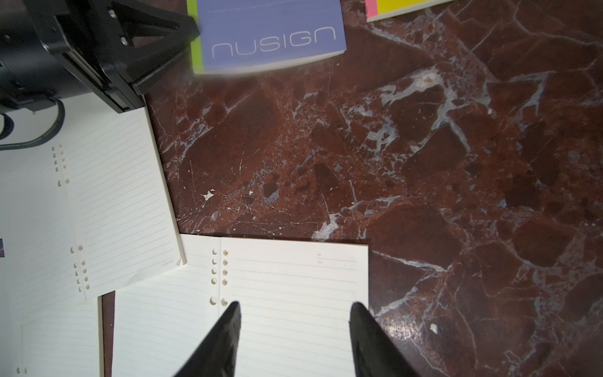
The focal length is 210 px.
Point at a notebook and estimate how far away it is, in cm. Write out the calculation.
Pixel: (256, 35)
Endpoints: (199, 36), (344, 36)
Size in the image = 344 - 199 = 145 px
Physical size ≈ 14.2 cm
Distance from the camera = focal length · physical size / size in the image = 210 · 14.2 / 145 = 20.6 cm
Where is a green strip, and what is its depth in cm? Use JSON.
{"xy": [199, 68], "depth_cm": 20.9}
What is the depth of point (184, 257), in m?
0.239
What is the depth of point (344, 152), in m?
0.201
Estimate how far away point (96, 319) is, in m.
0.266
